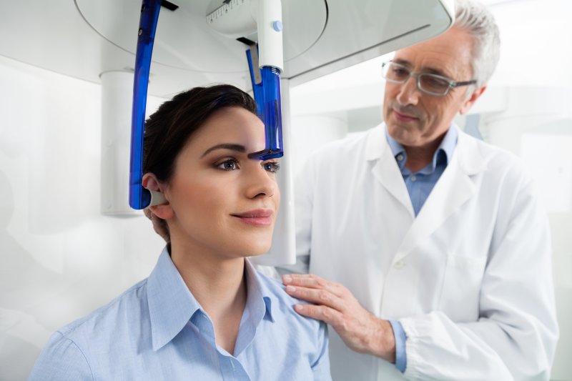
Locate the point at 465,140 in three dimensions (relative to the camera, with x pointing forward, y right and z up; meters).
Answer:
(1.10, 0.50, 0.14)

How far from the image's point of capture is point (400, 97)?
97cm

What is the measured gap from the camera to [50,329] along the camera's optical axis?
0.55 meters

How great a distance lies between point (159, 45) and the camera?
561 mm

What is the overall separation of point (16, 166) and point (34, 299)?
0.18 metres

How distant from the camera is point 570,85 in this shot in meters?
1.13

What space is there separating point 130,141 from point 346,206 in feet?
2.10

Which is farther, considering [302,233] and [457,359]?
[302,233]

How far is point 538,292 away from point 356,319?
43 cm

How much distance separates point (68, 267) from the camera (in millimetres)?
561

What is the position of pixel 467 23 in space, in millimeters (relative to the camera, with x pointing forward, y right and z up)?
(950, 436, 403)

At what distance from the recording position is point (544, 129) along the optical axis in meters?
1.16

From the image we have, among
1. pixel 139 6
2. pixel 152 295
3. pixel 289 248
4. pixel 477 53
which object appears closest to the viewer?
pixel 139 6

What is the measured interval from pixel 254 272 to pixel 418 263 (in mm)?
435

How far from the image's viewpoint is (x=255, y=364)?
66cm

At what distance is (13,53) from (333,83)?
3.42ft

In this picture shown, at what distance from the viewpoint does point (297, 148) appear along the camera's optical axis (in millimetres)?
1420

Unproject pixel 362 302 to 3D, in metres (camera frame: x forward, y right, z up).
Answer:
(0.97, 0.19, -0.28)

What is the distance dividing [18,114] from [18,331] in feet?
0.93

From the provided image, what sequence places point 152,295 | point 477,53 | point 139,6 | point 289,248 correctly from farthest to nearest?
point 477,53 > point 289,248 > point 152,295 > point 139,6

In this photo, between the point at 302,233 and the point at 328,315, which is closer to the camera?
the point at 328,315

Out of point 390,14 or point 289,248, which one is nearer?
point 390,14

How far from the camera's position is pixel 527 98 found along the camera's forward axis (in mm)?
1192
